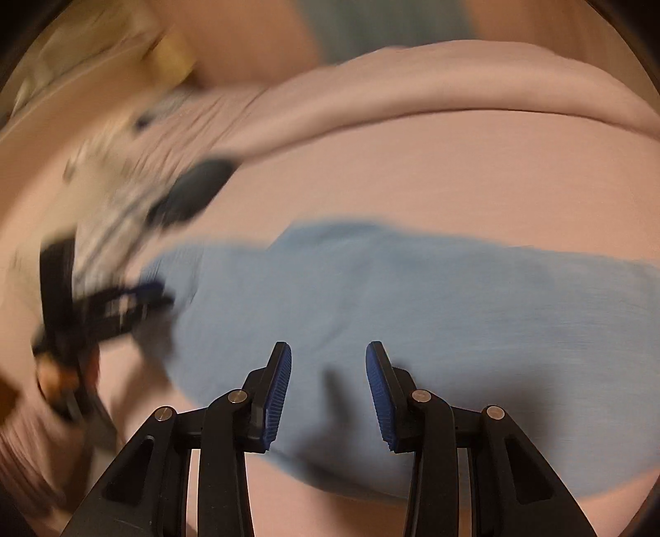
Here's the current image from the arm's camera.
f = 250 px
Prompt: Between the surface at <474, 86> and the surface at <313, 129>, what's the distance?
a) 1302 mm b) 2657 mm c) 638 mm d) 312 mm
Response: d) 312 mm

Prompt: Say whether the surface at <407, 272> is located less than 300 mm from the camera that shot this.
a) Yes b) No
Response: a) Yes

Prompt: Give me the range from the camera to the surface at <496, 334>.
a) 66 mm b) 137 mm
Response: b) 137 mm

Prompt: Report the depth value at the surface at <313, 129>.
a) 857 mm b) 1706 mm c) 431 mm
Response: c) 431 mm

Prompt: Note to self: check how much farther the surface at <474, 86> is from the camera than the surface at <270, 378>.
a) 102 mm b) 32 mm c) 57 mm d) 182 mm
Response: d) 182 mm

